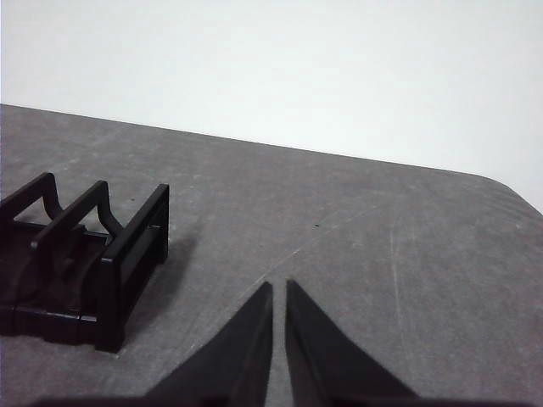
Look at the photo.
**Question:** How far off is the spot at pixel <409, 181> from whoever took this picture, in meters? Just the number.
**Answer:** 0.67

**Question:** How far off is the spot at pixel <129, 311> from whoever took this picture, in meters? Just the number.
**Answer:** 0.29

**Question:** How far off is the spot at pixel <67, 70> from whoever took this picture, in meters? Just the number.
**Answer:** 0.69

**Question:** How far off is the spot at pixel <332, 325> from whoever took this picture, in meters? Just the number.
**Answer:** 0.09

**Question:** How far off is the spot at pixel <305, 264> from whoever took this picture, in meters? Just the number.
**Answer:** 0.40

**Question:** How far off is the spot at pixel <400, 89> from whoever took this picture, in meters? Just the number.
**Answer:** 0.67

